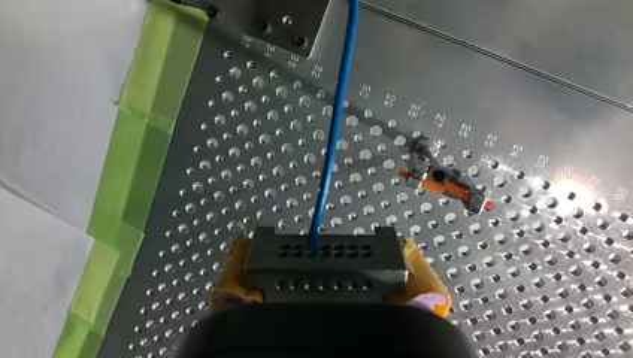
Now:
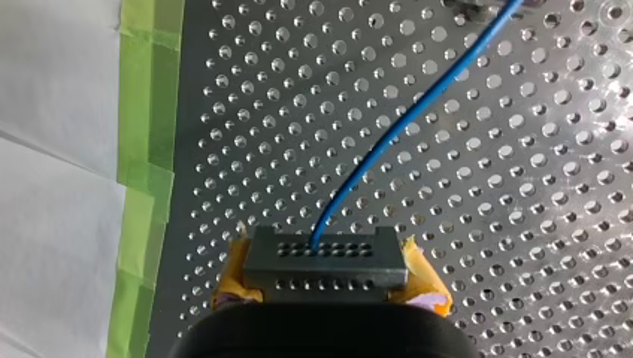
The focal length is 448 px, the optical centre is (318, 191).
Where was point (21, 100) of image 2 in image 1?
[5, 144]
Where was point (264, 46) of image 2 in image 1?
[247, 145]
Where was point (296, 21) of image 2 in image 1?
[277, 131]
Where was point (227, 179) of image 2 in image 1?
[193, 247]
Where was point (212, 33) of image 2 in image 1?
[204, 126]
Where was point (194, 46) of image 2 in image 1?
[185, 133]
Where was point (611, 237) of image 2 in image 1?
[499, 341]
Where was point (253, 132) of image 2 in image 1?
[224, 211]
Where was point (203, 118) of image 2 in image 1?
[181, 192]
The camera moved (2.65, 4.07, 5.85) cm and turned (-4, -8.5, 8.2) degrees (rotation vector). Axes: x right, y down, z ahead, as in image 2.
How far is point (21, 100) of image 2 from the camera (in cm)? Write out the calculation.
Same point in image 1: (5, 144)
Lens distortion: small
Without the rotation = (5, 144) rotated by (4, 8.5, -8.2) degrees = (88, 155)
Shift in x = 88 - 21 = 67 px
Pixels from centre = 88 - 318 = -230 px
Depth = (focal length × move right - pixels from centre × move ahead) / shift = (448 × 2.65 - (-230) × 5.85) / 67 = (1187.2 - (-1345.5)) / 67 = 2532.7 / 67 = 37.8 cm
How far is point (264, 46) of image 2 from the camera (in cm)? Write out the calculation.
Same point in image 1: (247, 145)
Lens distortion: small
Without the rotation = (247, 145) rotated by (4, 8.5, -8.2) degrees = (306, 120)
Shift in y = 120 - 46 = 74 px
Pixels from centre = 120 - 191 = -71 px
Depth = (focal length × move down - pixels from centre × move ahead) / shift = (448 × 4.07 - (-71) × 5.85) / 74 = (1823.36 - (-415.35)) / 74 = 2238.71 / 74 = 30.3 cm
